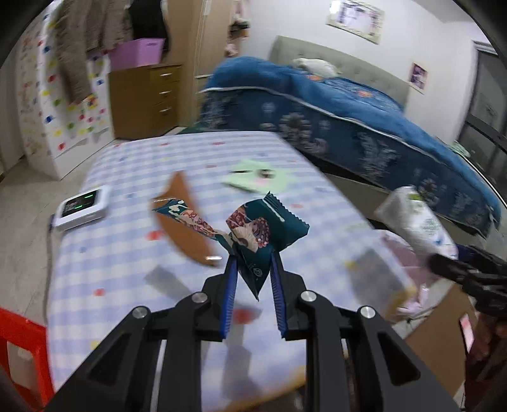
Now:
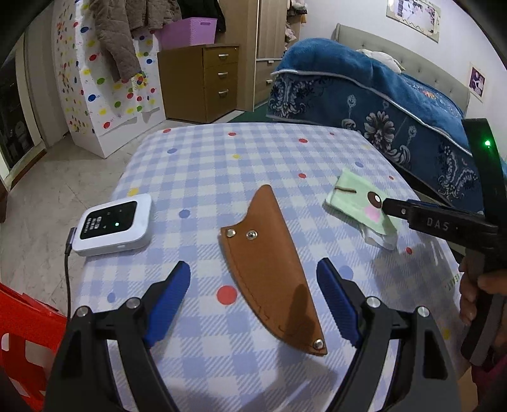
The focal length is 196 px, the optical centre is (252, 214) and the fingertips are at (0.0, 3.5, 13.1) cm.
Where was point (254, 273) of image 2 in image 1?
[169, 220]
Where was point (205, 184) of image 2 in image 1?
[144, 178]
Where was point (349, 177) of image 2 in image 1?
[247, 163]
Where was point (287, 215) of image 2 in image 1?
[196, 189]
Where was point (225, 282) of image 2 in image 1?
[153, 229]
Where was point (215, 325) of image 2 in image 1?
[146, 253]
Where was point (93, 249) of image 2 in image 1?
[70, 222]
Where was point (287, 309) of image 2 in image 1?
[189, 238]
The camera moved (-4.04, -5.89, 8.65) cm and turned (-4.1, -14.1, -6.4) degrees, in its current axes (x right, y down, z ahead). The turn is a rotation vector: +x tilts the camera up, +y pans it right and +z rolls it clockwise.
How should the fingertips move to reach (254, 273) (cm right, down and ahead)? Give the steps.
Same point in image 1: (169, 220)
Lens distortion: small
Without the rotation = (169, 220) rotated by (4.1, 14.1, 6.4) degrees = (222, 200)
Parallax in y = 200 − 273 = -73 px
Pixels from centre = 200 − 214 = -14 px
Depth = (focal length × move down − pixels from centre × move ahead) ÷ parallax = (196 × (-5.89) − (-14) × 8.65) ÷ (-73) = (-1154.44 − (-121.1)) ÷ (-73) = -1033.34 ÷ (-73) = 14.2 cm
Right of the camera ≈ 0.1 cm
Down from the camera ≈ 4.4 cm
Offset = (right, down, depth) − fingertips = (0.1, 4.4, 14.2) − (0.0, 3.5, 13.1) = (0.1, 0.9, 1.1) cm
Between the fingers? maybe
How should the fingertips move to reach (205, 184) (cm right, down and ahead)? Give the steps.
Same point in image 1: (144, 178)
Lens distortion: too large to triangulate
Estimated depth ≈ 21.0 cm
Right of the camera ≈ -5.2 cm
Down from the camera ≈ -3.2 cm
Offset = (right, down, depth) − fingertips = (-5.2, -3.2, 21.0) − (0.0, 3.5, 13.1) = (-5.2, -6.7, 7.9) cm
Between the fingers? no
